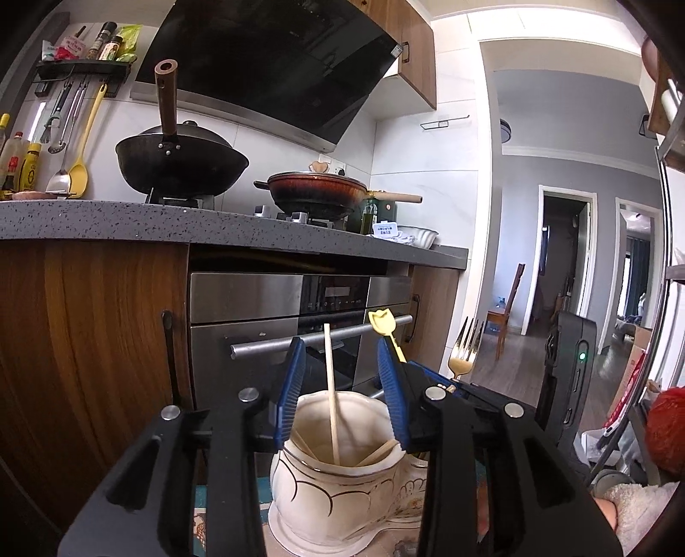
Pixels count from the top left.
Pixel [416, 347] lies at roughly 856 millimetres from the camera.
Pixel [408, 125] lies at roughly 1192 millimetres from the camera.
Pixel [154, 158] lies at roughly 380 millimetres from the camera.
